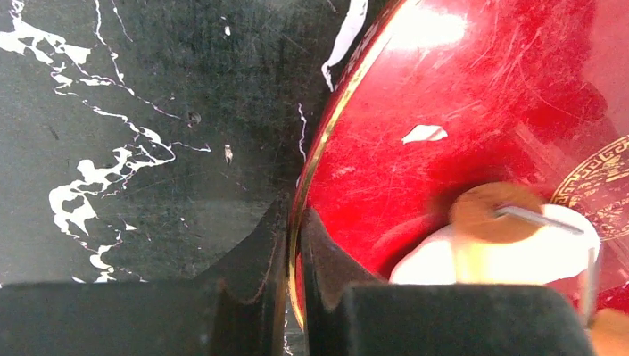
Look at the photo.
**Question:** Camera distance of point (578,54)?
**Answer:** ~12.6 cm

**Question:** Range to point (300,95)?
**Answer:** ~12.5 cm

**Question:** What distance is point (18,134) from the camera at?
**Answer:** ~12.2 cm

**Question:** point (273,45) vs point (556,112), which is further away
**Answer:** point (556,112)

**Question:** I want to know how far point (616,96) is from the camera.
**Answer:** ~13.9 cm

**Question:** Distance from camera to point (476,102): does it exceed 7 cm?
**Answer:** yes

